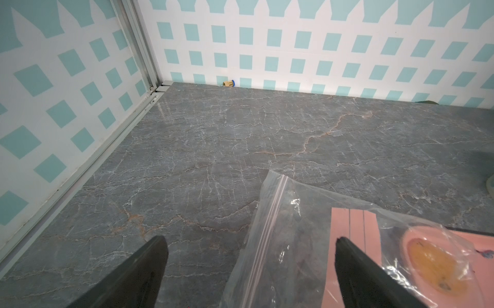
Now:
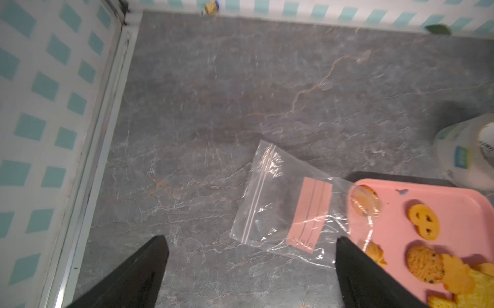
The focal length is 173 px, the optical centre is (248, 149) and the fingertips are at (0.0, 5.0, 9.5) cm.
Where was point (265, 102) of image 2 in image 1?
[274, 142]
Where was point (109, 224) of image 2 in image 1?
[32, 275]
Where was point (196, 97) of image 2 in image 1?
[203, 136]
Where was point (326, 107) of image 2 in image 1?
[341, 150]
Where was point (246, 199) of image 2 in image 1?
[248, 242]
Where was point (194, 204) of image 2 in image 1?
[172, 252]
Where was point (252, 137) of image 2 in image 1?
[259, 173]
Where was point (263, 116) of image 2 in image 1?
[272, 154]
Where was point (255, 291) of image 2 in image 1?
out of view
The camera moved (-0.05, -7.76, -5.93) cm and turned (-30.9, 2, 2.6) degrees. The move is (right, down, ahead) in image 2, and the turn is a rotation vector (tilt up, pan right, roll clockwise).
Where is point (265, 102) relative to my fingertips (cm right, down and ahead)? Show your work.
Same point in image 1: (274, 142)
Lens distortion: small
Without the rotation = (274, 142) rotated by (30.9, -2, -2.6) degrees = (269, 35)
Disparity in y = 35 - 102 = -67 px
Pixels from centre = 35 - 149 = -114 px
Depth = (focal length * move down - pixels from centre * move ahead) / disparity = (173 * (-7.76) - (-114) * (-5.93)) / (-67) = (-1342.48 - 676.02) / (-67) = -2018.5 / (-67) = 30.1 cm
Right of the camera ≈ 3.0 cm
Down from the camera ≈ -7.7 cm
From the fingertips = (right, down, depth) - fingertips = (3.0, -7.7, 30.1) - (0.0, 5.0, 9.5) = (3.0, -12.7, 20.6) cm
Between the fingers? no
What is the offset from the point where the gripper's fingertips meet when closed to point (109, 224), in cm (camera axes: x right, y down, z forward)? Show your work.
Same point in image 1: (32, 275)
Lens distortion: small
Without the rotation = (32, 275) rotated by (30.9, -2, -2.6) degrees = (66, 174)
Disparity in y = 174 - 224 = -50 px
Pixels from centre = 174 - 149 = 25 px
Depth = (focal length * move down - pixels from centre * move ahead) / disparity = (173 * (-7.76) - 25 * (-5.93)) / (-50) = (-1342.48 - (-148.25)) / (-50) = -1194.23 / (-50) = 23.9 cm
Right of the camera ≈ -19.4 cm
Down from the camera ≈ 9.7 cm
From the fingertips = (right, down, depth) - fingertips = (-19.4, 9.7, 23.9) - (0.0, 5.0, 9.5) = (-19.4, 4.7, 14.4) cm
Between the fingers? no
